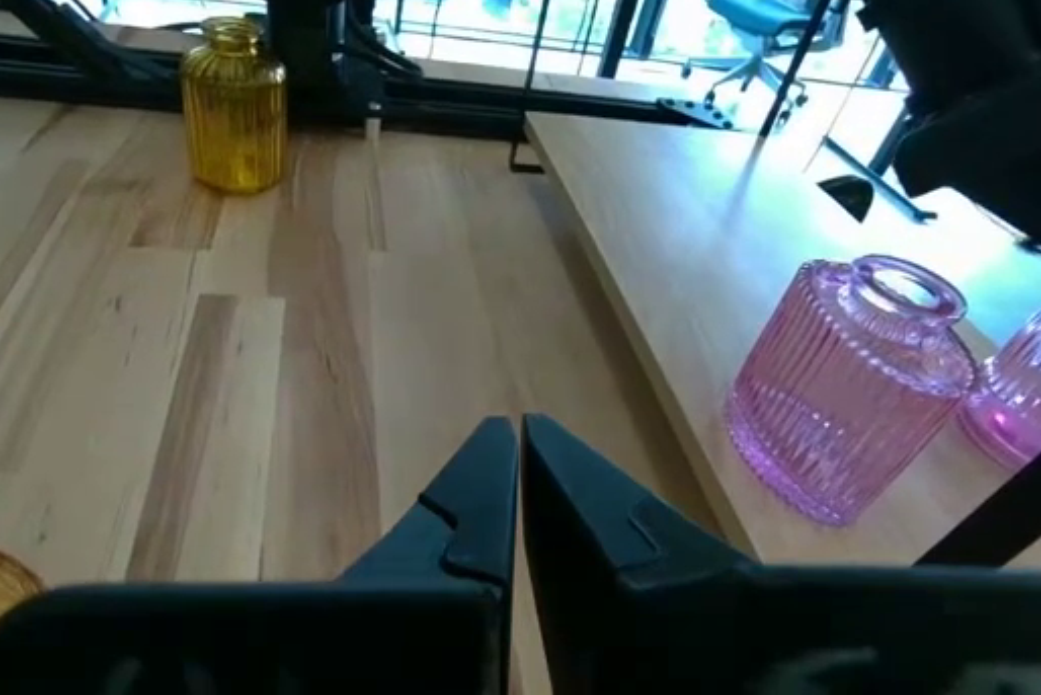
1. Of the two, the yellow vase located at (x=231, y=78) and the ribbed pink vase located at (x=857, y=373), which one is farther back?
The yellow vase.
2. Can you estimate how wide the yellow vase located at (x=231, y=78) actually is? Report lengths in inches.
2 inches.
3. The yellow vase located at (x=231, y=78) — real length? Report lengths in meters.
0.10 meters.
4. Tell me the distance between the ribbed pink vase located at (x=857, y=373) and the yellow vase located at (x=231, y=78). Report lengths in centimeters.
35 centimeters.
